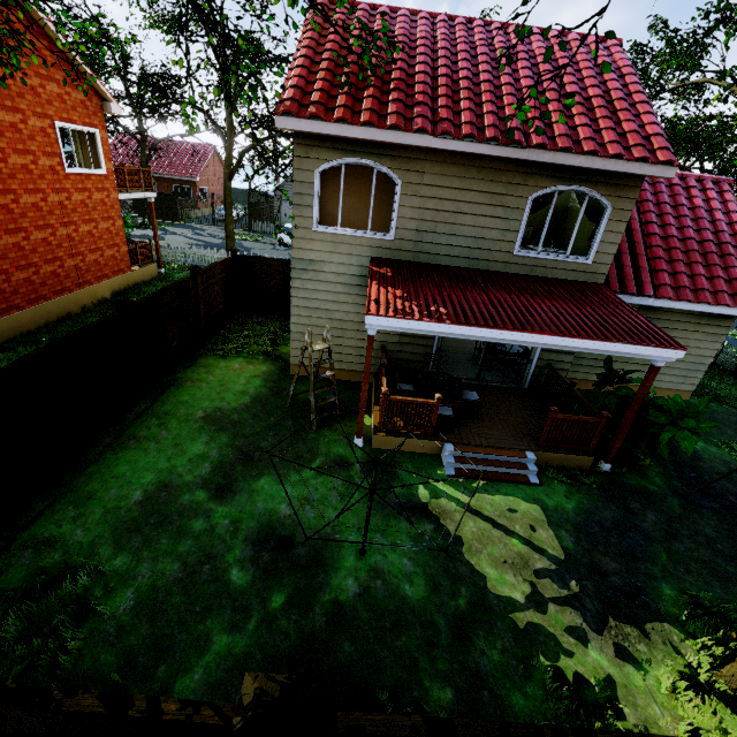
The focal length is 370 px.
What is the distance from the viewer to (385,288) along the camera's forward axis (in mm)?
7680

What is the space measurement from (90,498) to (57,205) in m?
10.5

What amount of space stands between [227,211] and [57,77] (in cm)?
1066

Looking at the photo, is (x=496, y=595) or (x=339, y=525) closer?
(x=496, y=595)

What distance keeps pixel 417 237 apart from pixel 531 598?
765 cm

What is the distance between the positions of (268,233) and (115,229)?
2154 cm

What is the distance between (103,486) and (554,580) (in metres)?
7.76

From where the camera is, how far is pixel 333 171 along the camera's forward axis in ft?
36.5

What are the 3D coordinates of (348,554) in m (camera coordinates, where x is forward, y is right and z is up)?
(5.85, -0.32, -2.95)

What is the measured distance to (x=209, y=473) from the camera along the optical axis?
23.1 ft

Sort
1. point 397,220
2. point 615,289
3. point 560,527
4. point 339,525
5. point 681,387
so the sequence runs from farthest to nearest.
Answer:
point 681,387 → point 615,289 → point 397,220 → point 560,527 → point 339,525

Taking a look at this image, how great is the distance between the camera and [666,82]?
18109 millimetres

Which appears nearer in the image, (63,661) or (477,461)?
(63,661)

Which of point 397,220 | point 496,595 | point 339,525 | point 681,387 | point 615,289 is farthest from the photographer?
point 681,387

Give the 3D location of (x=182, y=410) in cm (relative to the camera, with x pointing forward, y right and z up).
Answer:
(872, -440, -99)

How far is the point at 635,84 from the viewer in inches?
357

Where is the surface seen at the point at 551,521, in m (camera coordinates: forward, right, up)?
(6.93, 3.43, -2.87)

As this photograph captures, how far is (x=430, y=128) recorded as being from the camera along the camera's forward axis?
7.73 meters

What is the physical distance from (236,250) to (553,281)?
10660 millimetres

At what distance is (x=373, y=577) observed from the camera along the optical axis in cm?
555

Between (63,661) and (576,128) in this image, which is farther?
(576,128)

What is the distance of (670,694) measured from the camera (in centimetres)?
447

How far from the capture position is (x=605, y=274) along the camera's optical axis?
9398mm
